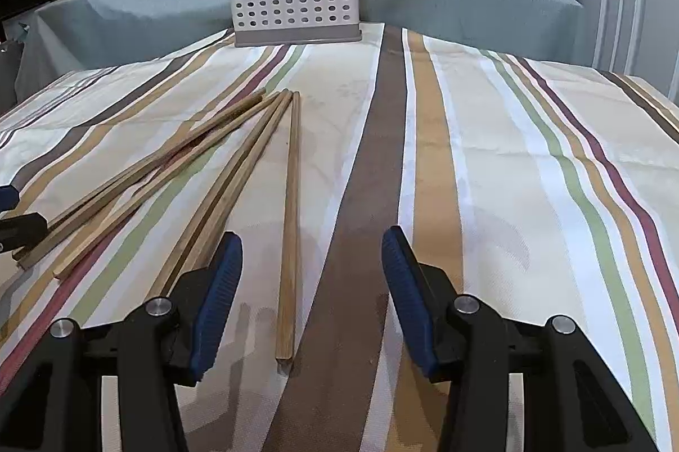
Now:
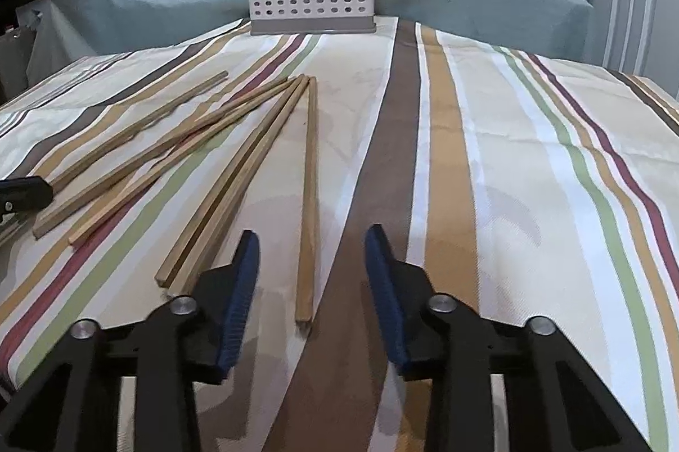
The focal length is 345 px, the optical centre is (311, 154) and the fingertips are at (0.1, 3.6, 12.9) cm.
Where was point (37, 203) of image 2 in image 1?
[29, 239]
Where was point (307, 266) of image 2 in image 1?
[287, 300]
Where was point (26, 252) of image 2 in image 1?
[15, 290]
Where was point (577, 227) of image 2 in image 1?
[568, 247]
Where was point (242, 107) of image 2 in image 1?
[225, 125]
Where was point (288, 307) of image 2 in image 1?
[268, 343]
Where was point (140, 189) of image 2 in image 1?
[123, 217]
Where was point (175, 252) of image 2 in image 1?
[157, 285]
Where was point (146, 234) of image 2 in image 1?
[130, 265]
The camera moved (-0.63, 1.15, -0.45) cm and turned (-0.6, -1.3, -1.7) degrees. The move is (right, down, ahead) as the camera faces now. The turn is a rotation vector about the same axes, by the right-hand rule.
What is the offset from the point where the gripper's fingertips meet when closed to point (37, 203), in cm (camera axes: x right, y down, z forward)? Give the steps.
Match in image 1: (29, 239)
Lens distortion: too large to triangulate
Estimated depth ~ 17.4 cm
Right of the camera ~ -18.2 cm
Down from the camera ~ 3.2 cm
From the fingertips = (right, down, depth) - fingertips = (-18.2, 3.2, 17.4) - (0.1, 3.6, 12.9) = (-18.3, -0.4, 4.5) cm
Is that point where the fingertips would close? no
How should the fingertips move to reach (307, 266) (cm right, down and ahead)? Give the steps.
Match in image 1: (287, 300)
Lens distortion: too large to triangulate
Estimated depth ~ 13.9 cm
Right of the camera ~ -0.2 cm
Down from the camera ~ 4.7 cm
From the fingertips = (right, down, depth) - fingertips = (-0.2, 4.7, 13.9) - (0.1, 3.6, 12.9) = (-0.3, 1.1, 1.0) cm
Is that point where the fingertips would close? maybe
